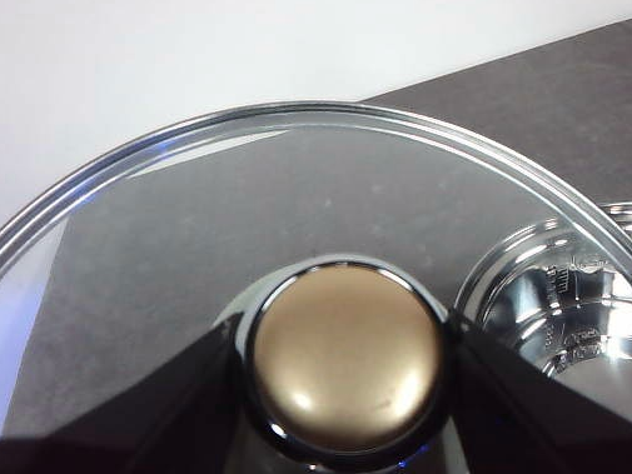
Input: Estimate the real-world distance between point (517, 60) and point (59, 88).
Output: 63.9 centimeters
Input: what depth is point (373, 433) at
Output: 9.7 centimeters
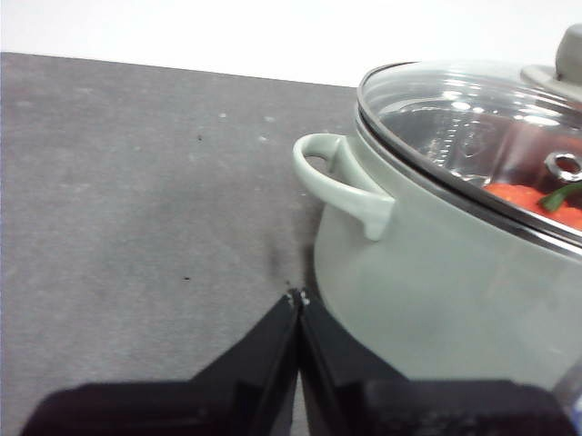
Input: Estimate the real-world distance between the lid at (465, 118) and the pumpkin at (536, 202).
Output: 8.8 centimeters
Input: what depth is point (516, 165) at
Output: 33.2 centimeters
